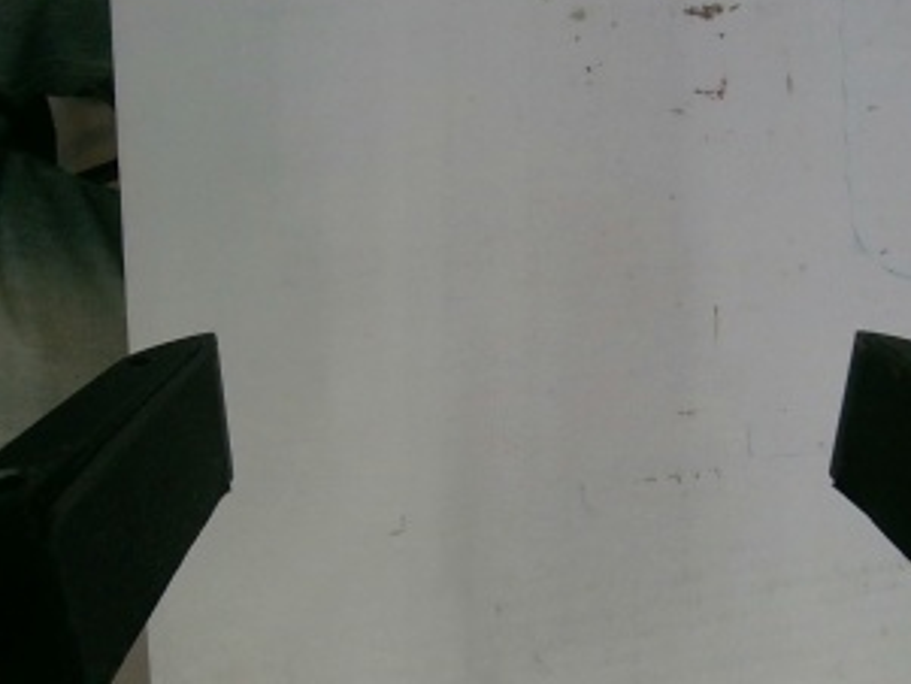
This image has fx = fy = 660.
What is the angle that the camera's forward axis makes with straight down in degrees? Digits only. 5
